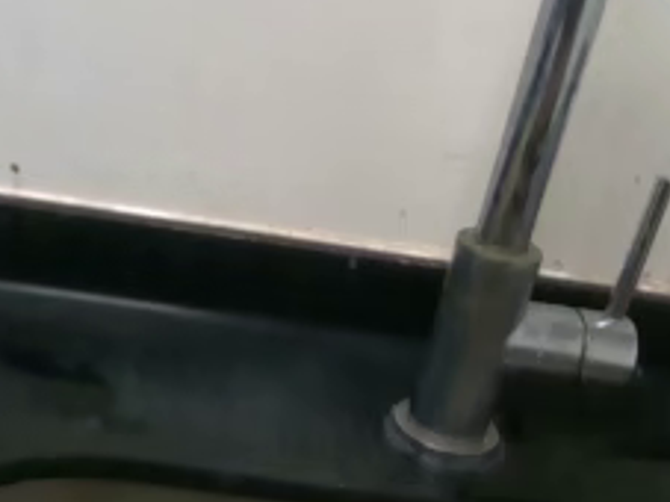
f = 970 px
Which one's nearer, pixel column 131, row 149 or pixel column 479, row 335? Checking pixel column 131, row 149 against pixel column 479, row 335, the one with less depth is pixel column 479, row 335.
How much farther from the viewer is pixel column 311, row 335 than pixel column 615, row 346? The camera's distance to pixel column 311, row 335 is greater than its distance to pixel column 615, row 346 by 65 millimetres.
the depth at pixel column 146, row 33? In camera coordinates, pixel column 146, row 33 has a depth of 458 millimetres.
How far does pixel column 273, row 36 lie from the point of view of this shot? The photo places pixel column 273, row 36 at a depth of 464 millimetres.
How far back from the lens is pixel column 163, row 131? In camera coordinates, pixel column 163, row 131 has a depth of 476 millimetres.
